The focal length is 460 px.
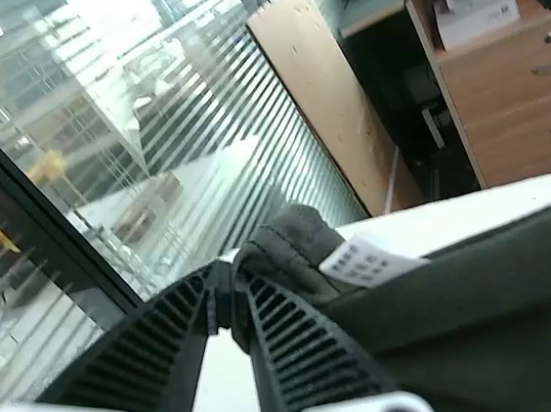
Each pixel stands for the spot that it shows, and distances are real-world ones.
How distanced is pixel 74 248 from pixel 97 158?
0.644 ft

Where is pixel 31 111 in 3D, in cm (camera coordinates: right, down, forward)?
(-37.5, -14.5, 69.7)

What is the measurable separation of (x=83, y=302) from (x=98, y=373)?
2.107ft

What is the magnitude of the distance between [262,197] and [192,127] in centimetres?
26.6

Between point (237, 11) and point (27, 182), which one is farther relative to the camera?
point (237, 11)

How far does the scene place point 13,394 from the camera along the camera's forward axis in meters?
0.572

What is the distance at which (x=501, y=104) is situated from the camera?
1.444 meters

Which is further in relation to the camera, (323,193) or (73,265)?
(323,193)

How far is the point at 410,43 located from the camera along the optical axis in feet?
6.332

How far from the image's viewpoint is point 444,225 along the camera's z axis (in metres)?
0.593

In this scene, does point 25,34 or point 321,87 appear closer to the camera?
point 25,34

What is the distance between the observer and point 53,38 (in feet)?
2.506

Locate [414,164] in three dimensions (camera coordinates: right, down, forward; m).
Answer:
(0.665, -0.202, 2.248)

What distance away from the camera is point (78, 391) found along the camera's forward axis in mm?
80

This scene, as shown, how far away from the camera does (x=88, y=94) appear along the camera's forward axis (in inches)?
31.43

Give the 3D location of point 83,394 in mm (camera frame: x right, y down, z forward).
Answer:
(-33, 33, 80)

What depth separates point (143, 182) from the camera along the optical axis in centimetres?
85.5

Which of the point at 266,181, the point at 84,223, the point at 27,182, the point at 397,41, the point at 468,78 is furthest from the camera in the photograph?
the point at 397,41

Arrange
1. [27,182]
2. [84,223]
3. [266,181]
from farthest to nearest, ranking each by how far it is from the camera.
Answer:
[266,181], [84,223], [27,182]

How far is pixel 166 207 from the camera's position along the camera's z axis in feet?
2.904

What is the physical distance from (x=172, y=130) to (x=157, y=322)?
2.937 feet

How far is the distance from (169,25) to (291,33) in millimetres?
533

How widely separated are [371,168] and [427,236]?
1.185 m
